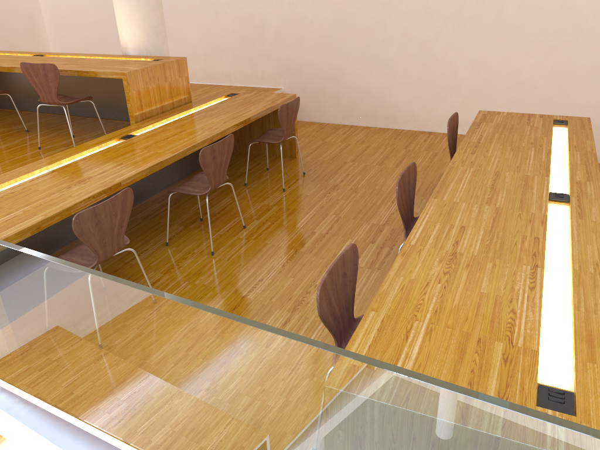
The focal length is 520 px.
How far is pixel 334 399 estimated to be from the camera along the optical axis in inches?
52.4

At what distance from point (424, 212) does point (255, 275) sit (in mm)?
1157

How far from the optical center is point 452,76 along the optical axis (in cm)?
532

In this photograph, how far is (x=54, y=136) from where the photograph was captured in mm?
4583

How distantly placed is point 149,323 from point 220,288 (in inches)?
53.8

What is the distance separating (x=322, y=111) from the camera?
6.07m

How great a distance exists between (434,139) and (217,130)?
8.55 ft

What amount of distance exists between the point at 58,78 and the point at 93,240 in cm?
207

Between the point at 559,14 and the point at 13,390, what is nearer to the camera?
the point at 13,390

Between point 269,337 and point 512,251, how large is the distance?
113cm

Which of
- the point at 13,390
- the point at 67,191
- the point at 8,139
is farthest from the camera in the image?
the point at 8,139

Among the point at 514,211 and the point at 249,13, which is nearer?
the point at 514,211

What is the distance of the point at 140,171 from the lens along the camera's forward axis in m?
3.01

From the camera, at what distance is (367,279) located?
299 centimetres

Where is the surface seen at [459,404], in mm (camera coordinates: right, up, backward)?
(350, -394, -1144)

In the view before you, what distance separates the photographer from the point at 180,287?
298 cm

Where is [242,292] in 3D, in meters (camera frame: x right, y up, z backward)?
(-0.32, -0.38, -2.92)

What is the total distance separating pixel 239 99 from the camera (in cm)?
464

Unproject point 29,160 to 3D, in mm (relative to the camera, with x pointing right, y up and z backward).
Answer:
(-2081, 493, -3990)

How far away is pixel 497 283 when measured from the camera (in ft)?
5.96

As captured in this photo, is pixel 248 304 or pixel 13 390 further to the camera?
pixel 248 304

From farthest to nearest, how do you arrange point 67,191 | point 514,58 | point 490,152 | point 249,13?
1. point 249,13
2. point 514,58
3. point 490,152
4. point 67,191

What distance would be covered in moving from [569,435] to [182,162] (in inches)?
156
